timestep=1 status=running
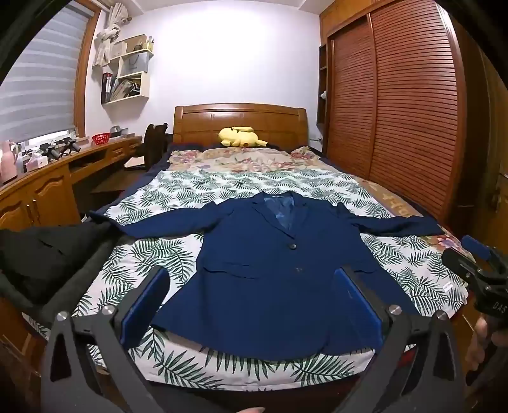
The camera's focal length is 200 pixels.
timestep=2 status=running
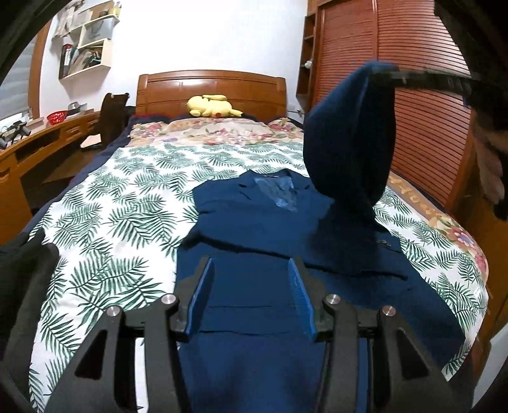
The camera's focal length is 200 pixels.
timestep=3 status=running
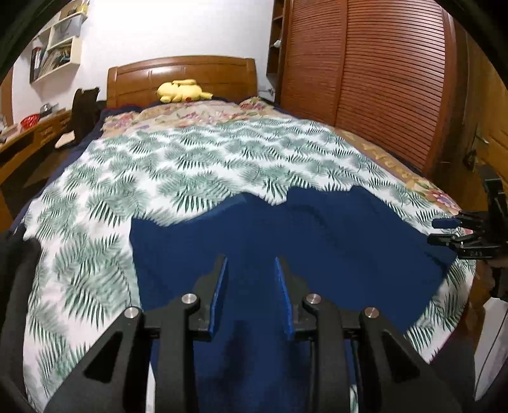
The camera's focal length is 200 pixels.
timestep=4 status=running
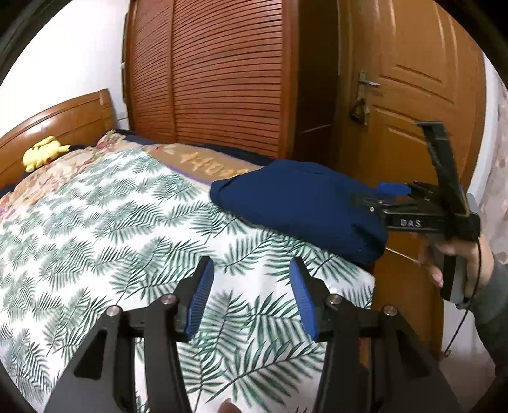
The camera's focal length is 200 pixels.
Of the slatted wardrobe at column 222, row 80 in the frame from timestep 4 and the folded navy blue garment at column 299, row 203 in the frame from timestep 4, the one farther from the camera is the slatted wardrobe.
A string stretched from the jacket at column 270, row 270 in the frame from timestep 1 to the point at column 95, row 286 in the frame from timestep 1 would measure 409 millimeters.
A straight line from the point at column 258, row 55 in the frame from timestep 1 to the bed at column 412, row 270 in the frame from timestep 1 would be 2347 millimeters long.
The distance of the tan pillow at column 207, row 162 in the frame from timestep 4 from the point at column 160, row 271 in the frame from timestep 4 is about 391 millimeters.
